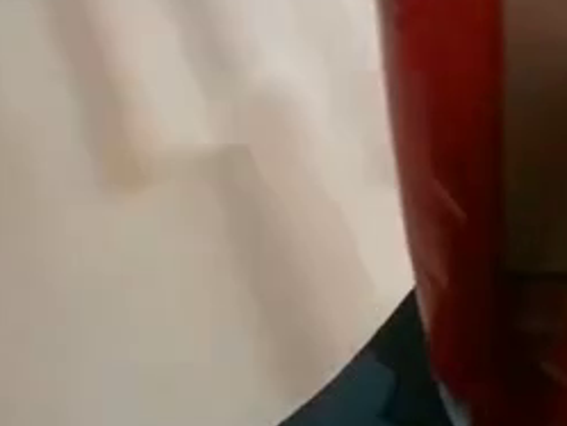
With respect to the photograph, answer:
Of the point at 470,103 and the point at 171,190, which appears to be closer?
the point at 470,103

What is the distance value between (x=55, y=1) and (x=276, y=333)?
232mm

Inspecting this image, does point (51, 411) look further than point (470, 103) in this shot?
Yes

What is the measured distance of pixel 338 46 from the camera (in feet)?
1.586

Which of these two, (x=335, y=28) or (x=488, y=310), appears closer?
(x=488, y=310)

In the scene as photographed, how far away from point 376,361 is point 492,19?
1.47 inches

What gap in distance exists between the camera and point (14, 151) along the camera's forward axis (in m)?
0.346

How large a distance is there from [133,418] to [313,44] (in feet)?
0.906

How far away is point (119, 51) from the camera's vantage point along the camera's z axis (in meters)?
0.413

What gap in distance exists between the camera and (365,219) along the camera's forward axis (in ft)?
1.255

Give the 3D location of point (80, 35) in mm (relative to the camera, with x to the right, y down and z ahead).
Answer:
(-105, -95, 412)

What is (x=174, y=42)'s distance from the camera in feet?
1.424

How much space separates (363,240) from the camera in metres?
0.372

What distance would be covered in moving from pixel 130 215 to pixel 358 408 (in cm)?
28.6

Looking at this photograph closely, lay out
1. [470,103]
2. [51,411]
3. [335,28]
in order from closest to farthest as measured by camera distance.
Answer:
[470,103]
[51,411]
[335,28]

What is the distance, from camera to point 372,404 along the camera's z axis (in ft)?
0.212

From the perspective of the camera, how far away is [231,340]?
313 mm

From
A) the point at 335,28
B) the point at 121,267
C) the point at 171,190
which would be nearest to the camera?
the point at 121,267

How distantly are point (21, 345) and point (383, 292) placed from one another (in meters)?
0.154

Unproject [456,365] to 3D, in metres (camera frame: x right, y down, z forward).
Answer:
(0.015, 0.013, 0.063)

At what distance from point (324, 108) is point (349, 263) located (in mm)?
113

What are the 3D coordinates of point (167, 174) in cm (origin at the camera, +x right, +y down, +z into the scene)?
(-5.2, -1.9, 36.3)

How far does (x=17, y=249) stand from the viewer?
314 mm
